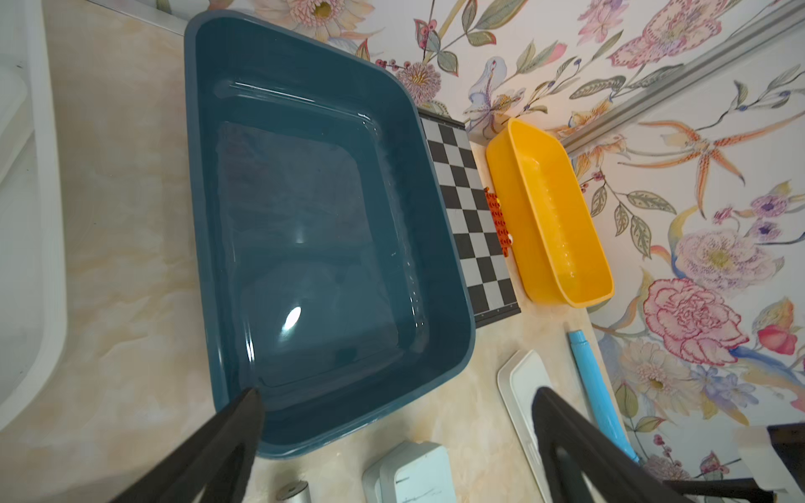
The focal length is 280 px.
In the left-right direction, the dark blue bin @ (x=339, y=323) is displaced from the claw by 6.1 centimetres left.
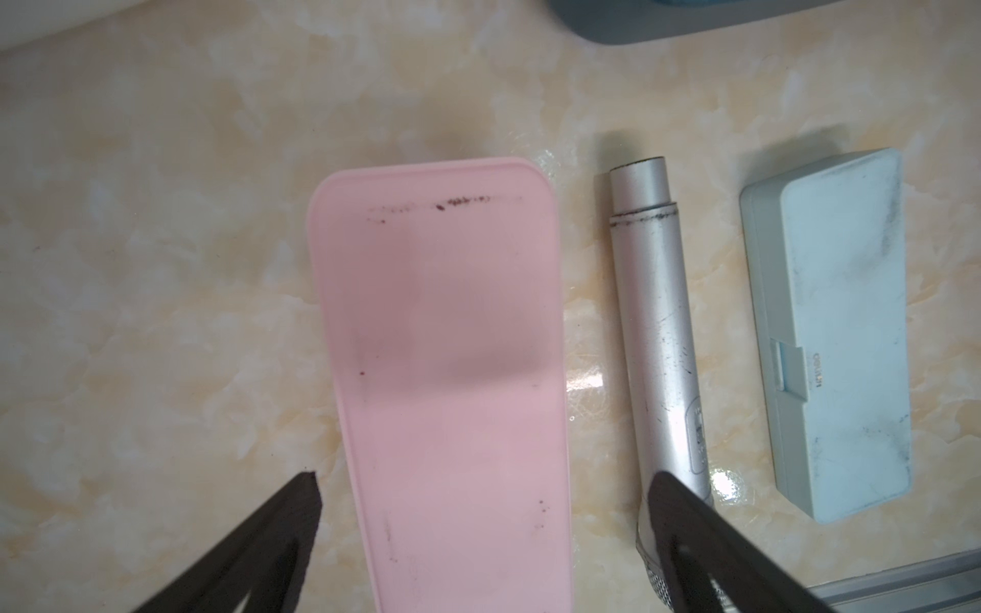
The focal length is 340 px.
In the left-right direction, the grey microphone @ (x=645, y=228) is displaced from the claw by 7.3 centimetres right.
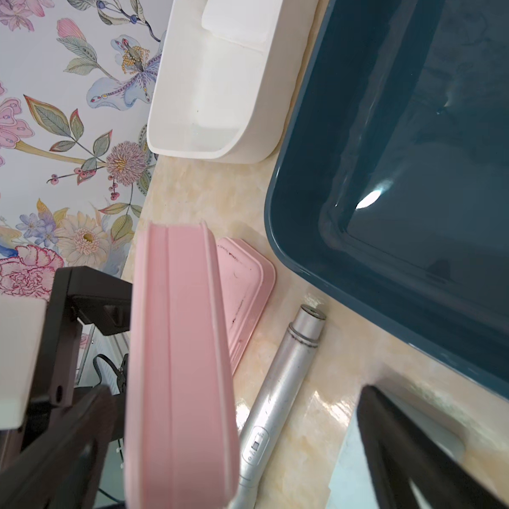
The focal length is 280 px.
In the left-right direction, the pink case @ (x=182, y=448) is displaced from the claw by 1.4 centimetres left.
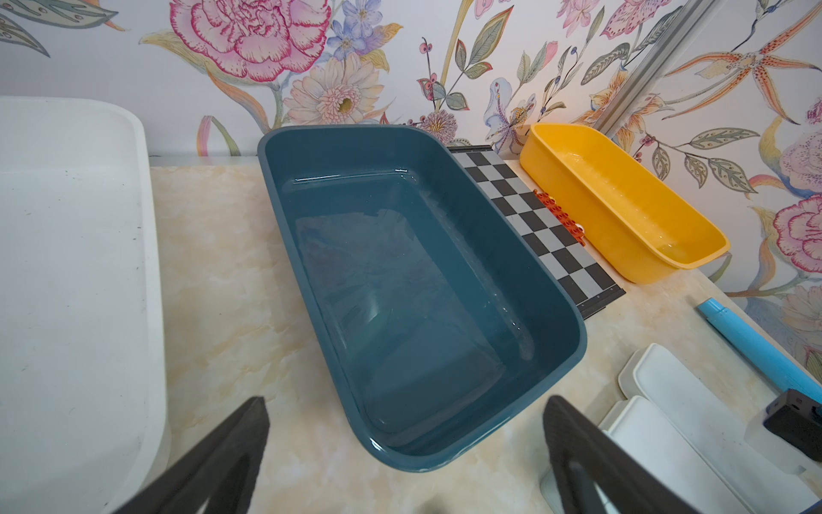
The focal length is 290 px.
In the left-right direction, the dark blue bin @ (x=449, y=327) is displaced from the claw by 4.7 centimetres right.
